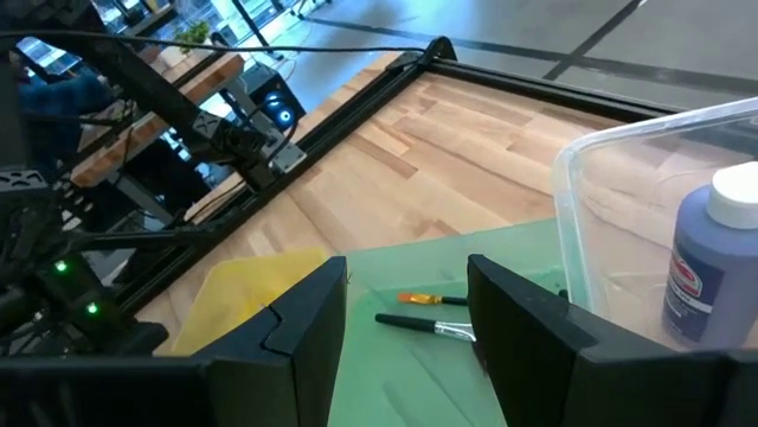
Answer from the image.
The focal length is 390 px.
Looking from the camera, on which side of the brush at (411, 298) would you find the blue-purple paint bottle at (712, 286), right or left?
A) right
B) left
A) right

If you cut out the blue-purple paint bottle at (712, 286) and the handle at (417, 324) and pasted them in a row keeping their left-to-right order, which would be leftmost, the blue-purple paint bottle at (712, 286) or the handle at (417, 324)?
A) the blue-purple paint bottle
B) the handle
B) the handle

